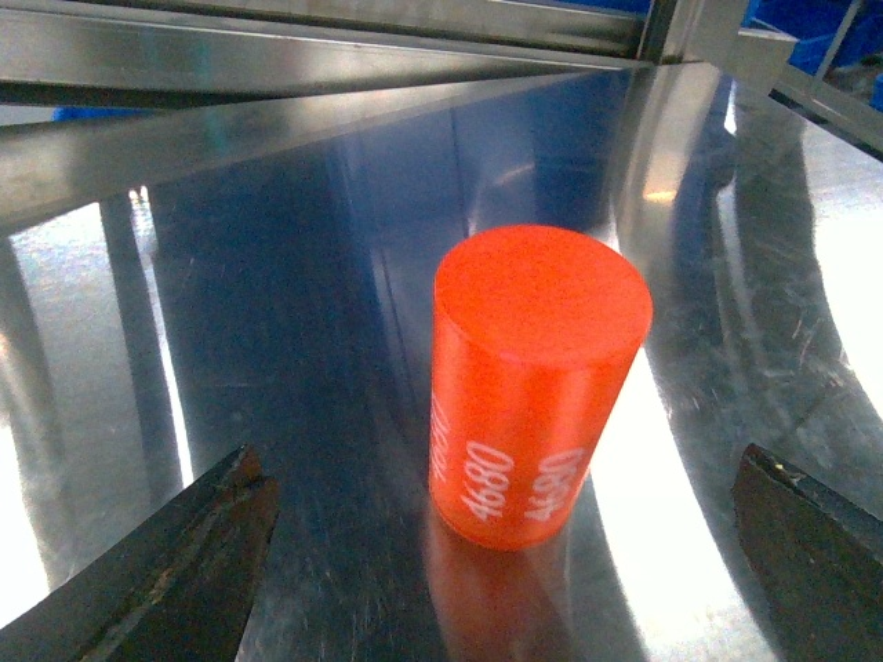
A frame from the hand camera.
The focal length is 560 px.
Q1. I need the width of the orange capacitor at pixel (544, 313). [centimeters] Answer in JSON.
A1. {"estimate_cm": 4.2}

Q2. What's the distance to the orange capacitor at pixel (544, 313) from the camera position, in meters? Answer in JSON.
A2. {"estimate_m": 0.114}

